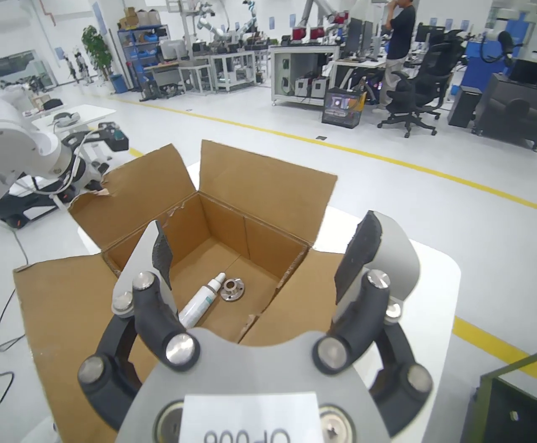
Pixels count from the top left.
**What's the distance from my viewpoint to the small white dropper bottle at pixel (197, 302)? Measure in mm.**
Around 404 mm.

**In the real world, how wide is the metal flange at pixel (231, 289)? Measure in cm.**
Around 5.1 cm.

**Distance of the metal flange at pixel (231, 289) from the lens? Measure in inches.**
Around 17.1 in.

